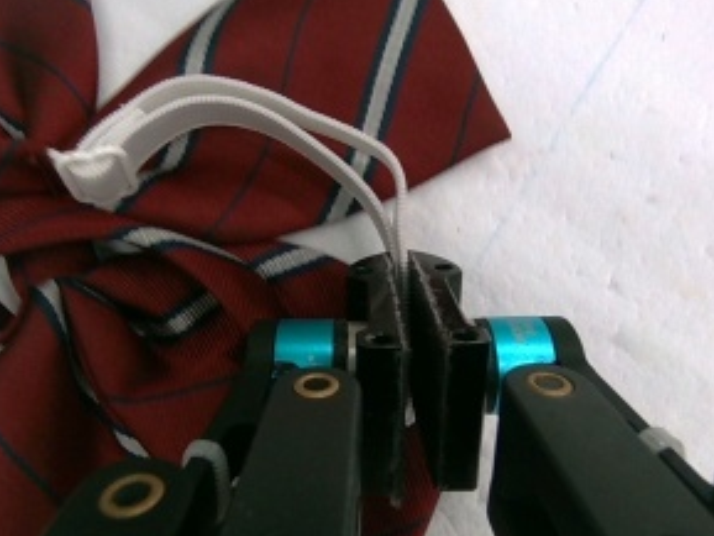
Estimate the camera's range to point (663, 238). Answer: It's 0.117 m away.
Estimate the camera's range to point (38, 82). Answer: It's 0.110 m away.
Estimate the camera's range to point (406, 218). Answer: It's 0.116 m away.
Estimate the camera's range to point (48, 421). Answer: It's 0.093 m away.
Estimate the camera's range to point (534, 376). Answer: It's 0.072 m away.
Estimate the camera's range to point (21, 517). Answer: It's 0.088 m away.
